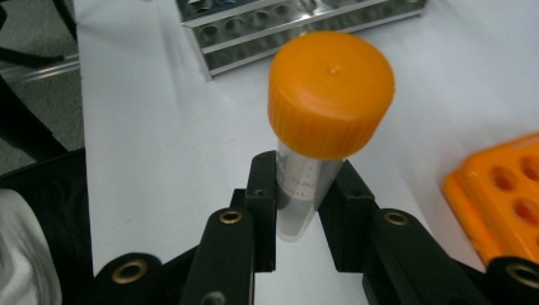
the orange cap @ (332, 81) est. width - 0.021 m.
